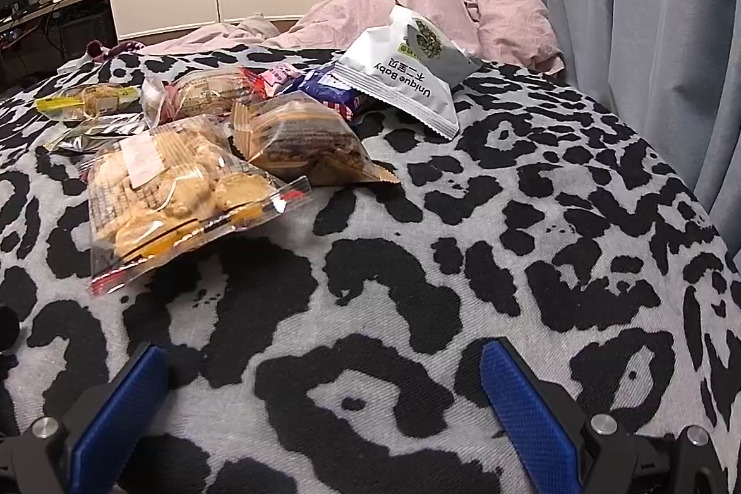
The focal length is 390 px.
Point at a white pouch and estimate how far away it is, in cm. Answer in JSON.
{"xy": [407, 64], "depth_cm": 21.2}
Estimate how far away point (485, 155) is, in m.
0.205
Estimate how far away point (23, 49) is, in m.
1.545
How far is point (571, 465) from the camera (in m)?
0.055
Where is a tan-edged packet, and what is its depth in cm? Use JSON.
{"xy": [292, 136], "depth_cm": 16.1}
